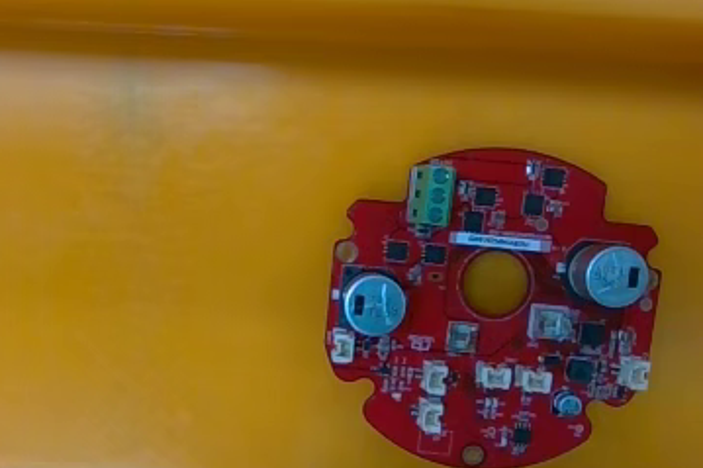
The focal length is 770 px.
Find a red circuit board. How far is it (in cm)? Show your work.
Location: (609, 357)
Opposite edges: (329, 289), (650, 327)
Span in the image = sqrt((650 - 329)^2 + (327 - 289)^2) = 323 px
Real span ≈ 9.1 cm
Depth = focal length * real span / span in the image = 770 * 9.1 / 323 = 21.7 cm
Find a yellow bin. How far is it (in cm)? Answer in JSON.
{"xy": [100, 94], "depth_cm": 21.4}
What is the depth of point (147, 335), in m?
0.23
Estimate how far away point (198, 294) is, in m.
0.23
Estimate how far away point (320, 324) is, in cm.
22.9
